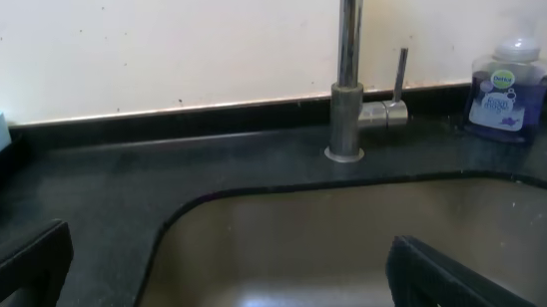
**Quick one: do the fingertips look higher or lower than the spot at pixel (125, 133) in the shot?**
lower

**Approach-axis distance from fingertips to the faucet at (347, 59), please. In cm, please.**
29.7 cm

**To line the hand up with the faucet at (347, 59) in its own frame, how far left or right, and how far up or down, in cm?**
12.9 cm right; 2.7 cm down

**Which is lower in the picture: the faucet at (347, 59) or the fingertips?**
the fingertips

